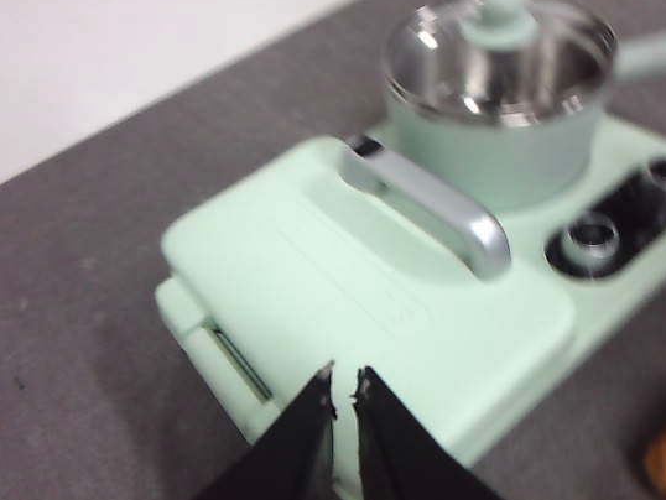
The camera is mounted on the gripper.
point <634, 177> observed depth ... 0.407m
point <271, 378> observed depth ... 0.324m
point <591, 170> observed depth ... 0.421m
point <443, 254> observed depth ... 0.355m
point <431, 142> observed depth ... 0.383m
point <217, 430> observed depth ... 0.403m
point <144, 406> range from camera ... 0.426m
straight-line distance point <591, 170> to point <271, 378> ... 0.283m
